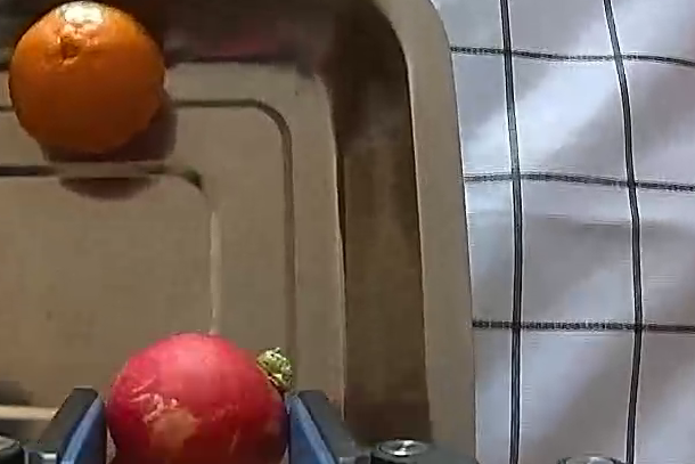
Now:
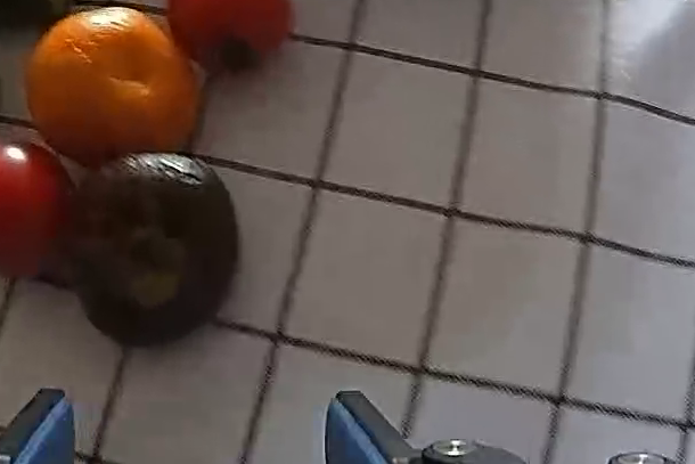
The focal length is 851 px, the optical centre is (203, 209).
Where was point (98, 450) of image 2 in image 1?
out of view
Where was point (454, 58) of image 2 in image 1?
out of view
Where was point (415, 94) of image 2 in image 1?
out of view
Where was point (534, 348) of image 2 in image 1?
out of view
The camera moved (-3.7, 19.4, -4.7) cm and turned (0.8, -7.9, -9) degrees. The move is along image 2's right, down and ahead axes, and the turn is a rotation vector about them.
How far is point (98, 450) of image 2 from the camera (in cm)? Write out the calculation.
Match in image 1: out of view, so can't triangulate
Depth by eye ≈ 20.4 cm
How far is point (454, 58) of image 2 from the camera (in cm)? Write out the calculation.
Match in image 1: out of view, so can't triangulate
Depth by eye ≈ 22.5 cm
